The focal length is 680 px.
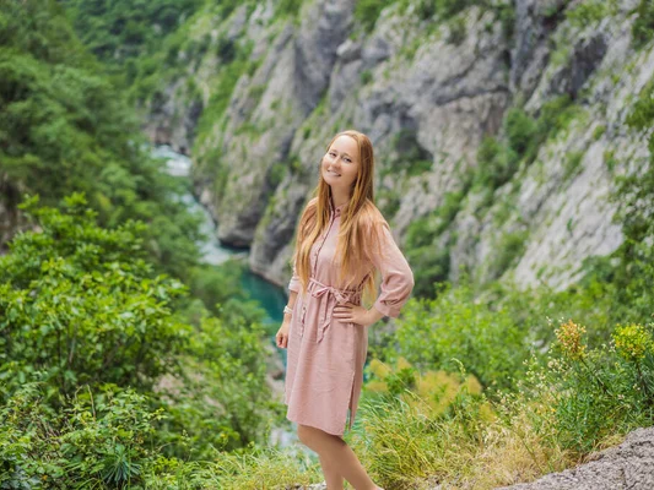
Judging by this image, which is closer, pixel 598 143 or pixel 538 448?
pixel 538 448

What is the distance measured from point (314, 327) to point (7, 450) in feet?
7.28

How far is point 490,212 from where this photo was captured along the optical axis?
3091 cm

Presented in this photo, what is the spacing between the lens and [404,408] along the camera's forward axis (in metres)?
5.82

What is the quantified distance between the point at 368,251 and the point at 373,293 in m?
0.42

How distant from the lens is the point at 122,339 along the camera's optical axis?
7902mm

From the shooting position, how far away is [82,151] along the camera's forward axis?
27.9 m

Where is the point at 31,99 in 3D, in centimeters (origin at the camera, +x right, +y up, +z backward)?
(-1118, 549, -2552)

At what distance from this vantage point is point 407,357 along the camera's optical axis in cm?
1138

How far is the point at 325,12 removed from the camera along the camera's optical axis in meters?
51.9

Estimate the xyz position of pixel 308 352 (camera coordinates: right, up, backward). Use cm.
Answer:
(-12, -71, -449)

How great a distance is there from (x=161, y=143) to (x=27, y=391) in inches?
2968

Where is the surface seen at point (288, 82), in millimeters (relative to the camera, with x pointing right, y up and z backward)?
(-3263, 13925, -58175)

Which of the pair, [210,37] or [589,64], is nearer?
[589,64]

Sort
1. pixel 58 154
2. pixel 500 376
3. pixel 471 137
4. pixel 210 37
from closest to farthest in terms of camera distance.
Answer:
1. pixel 500 376
2. pixel 58 154
3. pixel 471 137
4. pixel 210 37

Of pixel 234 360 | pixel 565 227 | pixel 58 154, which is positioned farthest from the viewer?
pixel 58 154

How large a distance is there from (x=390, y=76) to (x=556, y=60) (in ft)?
46.5

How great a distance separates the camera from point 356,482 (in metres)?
4.65

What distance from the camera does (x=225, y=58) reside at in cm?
7134

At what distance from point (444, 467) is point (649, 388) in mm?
1568

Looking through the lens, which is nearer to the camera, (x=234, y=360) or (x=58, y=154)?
(x=234, y=360)

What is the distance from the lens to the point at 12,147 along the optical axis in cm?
2472

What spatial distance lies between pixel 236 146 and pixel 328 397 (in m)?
58.3
